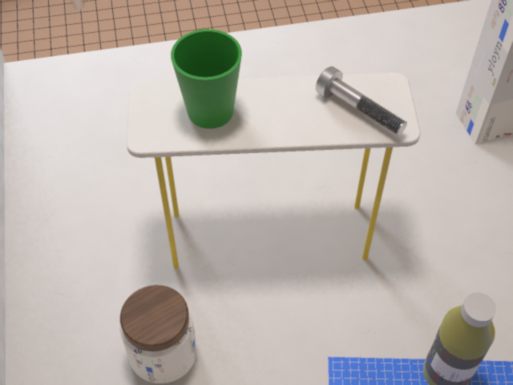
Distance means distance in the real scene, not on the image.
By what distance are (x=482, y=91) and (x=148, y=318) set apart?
51.7cm

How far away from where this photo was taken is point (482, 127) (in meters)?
1.01

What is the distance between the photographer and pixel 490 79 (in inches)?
37.76

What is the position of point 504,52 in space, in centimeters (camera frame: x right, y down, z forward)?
(29.5, -16.6, 91.3)

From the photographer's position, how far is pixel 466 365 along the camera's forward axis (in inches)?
30.42

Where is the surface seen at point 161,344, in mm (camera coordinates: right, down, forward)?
(-95, 152, 771)

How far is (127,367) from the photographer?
858 millimetres

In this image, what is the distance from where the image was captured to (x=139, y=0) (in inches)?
88.84

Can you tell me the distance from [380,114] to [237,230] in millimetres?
292

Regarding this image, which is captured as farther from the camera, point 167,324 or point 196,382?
point 196,382

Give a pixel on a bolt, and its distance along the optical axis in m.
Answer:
[357, 99], 0.749 m

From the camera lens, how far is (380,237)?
0.96m

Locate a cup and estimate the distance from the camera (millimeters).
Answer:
[208,61], 747 millimeters

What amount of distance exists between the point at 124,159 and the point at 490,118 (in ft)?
1.59

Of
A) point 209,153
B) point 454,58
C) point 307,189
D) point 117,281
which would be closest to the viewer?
point 209,153

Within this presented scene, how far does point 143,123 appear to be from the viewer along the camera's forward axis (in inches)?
29.92

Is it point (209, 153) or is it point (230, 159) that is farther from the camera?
point (230, 159)

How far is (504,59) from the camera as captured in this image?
0.92 meters

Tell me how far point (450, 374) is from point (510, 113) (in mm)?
385
